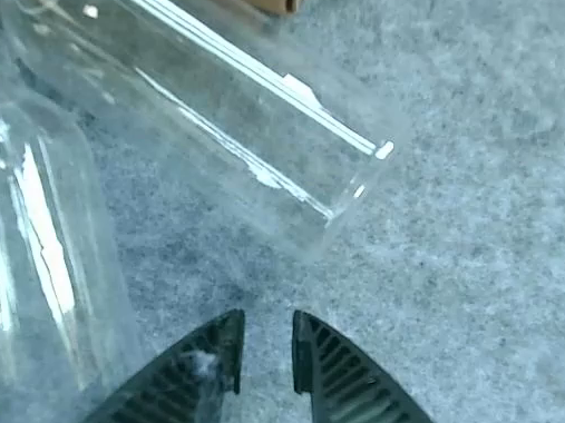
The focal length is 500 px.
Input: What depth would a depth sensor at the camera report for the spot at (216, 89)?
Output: 140 millimetres
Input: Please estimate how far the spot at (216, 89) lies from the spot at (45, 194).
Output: 52 millimetres
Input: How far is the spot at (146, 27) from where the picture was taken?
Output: 141 millimetres
